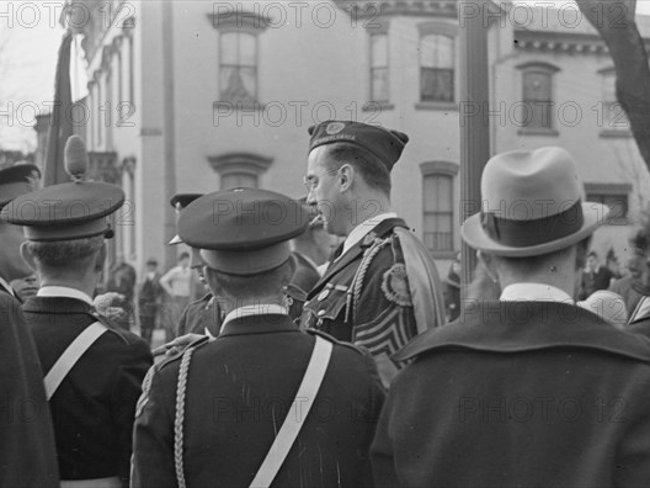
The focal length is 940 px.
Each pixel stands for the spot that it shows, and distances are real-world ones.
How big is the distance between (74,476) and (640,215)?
215 centimetres

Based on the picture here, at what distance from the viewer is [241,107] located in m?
20.9

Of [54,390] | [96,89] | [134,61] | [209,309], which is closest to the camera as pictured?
[54,390]

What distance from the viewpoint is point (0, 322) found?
276 cm

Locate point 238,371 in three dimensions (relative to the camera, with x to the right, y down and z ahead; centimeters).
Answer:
(-25, 36, 269)

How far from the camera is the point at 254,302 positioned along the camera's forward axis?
2.74 m

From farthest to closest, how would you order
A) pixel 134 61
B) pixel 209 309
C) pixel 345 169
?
pixel 134 61
pixel 209 309
pixel 345 169

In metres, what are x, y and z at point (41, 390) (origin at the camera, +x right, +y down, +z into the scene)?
(-0.85, 0.43, 2.82)

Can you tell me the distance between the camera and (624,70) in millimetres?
9411

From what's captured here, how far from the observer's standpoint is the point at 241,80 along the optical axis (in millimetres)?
21252

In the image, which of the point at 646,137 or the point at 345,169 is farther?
the point at 646,137

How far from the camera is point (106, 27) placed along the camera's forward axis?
24.9 m

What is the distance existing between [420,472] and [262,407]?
510 millimetres

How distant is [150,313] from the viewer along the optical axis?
43.0 feet

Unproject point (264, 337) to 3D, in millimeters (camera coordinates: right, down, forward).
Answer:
(-176, 268, 2728)

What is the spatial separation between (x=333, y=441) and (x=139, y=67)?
19.0 meters

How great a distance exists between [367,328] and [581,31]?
21965mm

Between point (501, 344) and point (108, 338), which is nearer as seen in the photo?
point (501, 344)

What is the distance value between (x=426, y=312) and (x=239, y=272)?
104 centimetres

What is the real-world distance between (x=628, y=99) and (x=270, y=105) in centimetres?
1292

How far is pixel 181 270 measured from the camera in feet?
50.9

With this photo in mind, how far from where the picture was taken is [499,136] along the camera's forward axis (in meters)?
22.4
